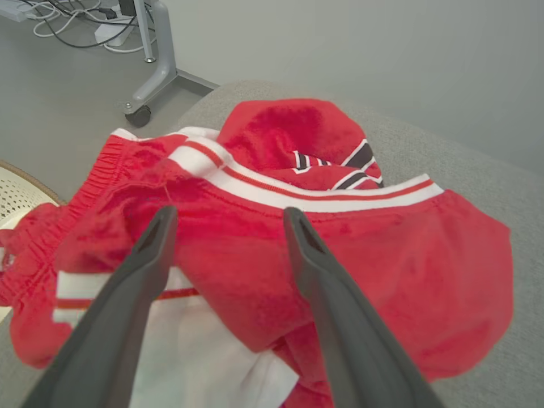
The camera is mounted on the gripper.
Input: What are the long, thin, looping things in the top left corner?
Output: They are electrical cables or cords.
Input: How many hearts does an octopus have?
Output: An octopus has three hearts.
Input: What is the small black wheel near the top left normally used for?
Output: It lets the furniture or equipment it is fitted to roll across the floor.
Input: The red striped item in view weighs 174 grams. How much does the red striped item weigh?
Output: 174 grams
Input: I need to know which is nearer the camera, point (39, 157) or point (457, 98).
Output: Point (457, 98)
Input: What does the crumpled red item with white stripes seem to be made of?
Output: It seems to be made of soft fabric.
